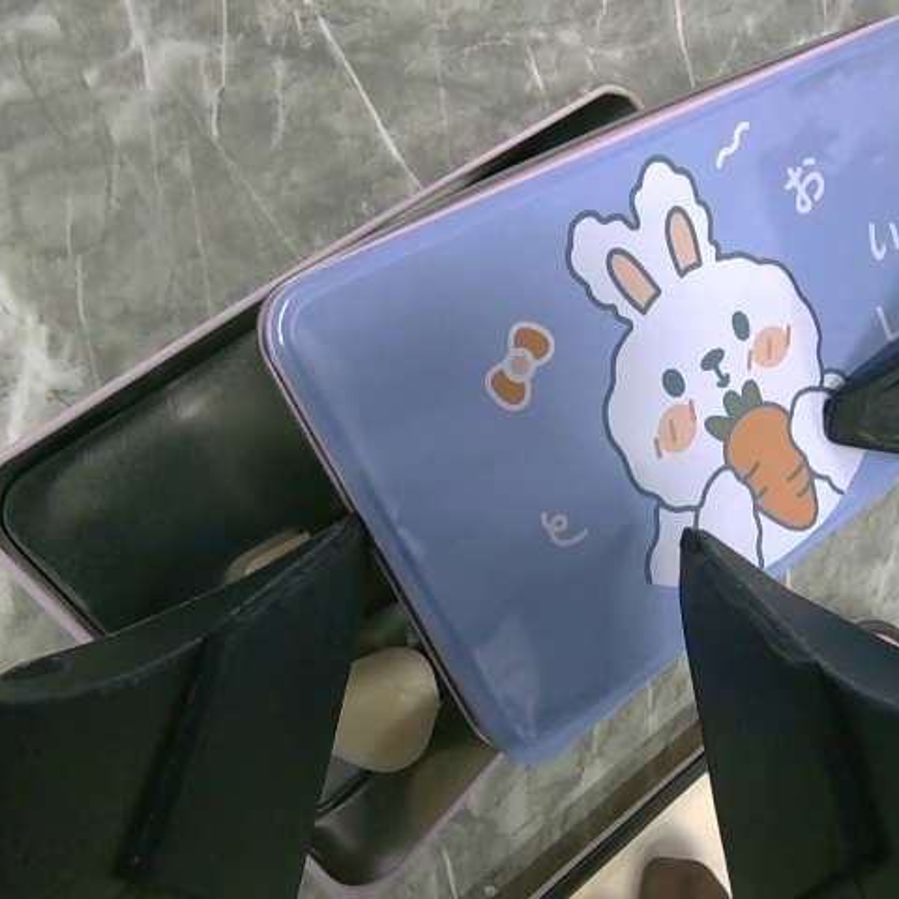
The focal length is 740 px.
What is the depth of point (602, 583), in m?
0.17
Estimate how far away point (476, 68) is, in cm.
23.8
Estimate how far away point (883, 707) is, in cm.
6.2
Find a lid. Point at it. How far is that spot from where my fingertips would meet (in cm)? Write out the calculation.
Where the fingertips would meet: at (522, 541), depth ≈ 14.9 cm
Lid: at (581, 366), depth ≈ 15.9 cm
Forward = object depth − fingertip depth = 15.9 − 14.9 = 1.0 cm
Right of the fingertips ≈ 1.2 cm
Down from the fingertips ≈ -3.7 cm
Total distance = √(forward² + right² + down²) = √(1.0² + 1.2² + (-3.7)²) = 4.0 cm
